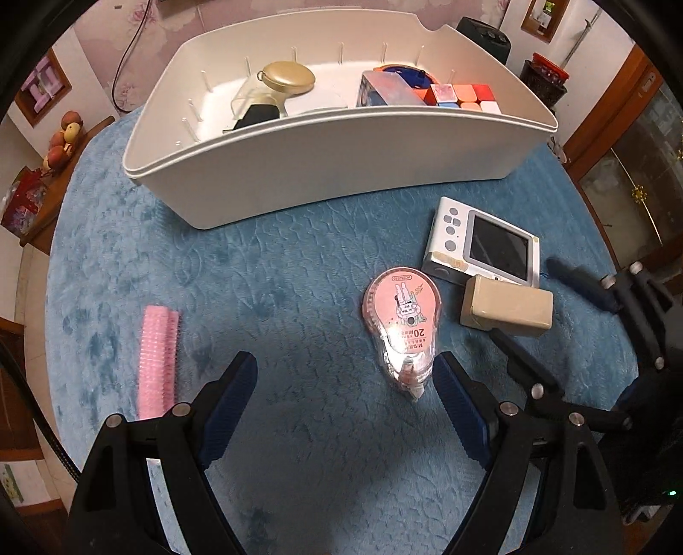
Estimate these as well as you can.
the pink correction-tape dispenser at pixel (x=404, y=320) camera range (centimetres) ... 14.5
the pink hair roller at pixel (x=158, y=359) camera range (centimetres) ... 12.7
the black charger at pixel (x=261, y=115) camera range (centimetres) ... 18.5
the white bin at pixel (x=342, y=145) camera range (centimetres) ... 12.9
